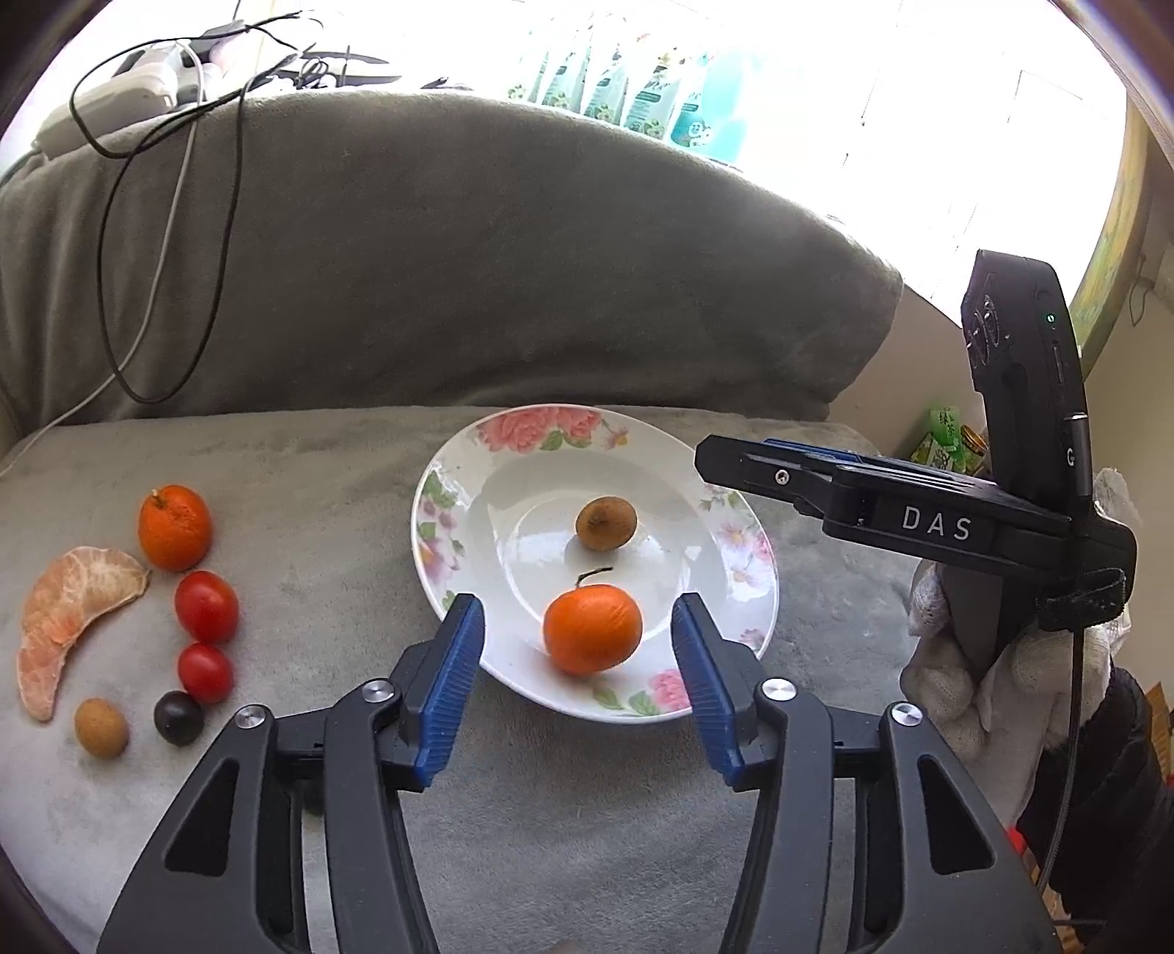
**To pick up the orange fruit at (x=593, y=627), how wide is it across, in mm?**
approx. 39 mm

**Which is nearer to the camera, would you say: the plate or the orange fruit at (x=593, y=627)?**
the orange fruit

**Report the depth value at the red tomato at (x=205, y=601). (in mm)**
approx. 129 mm

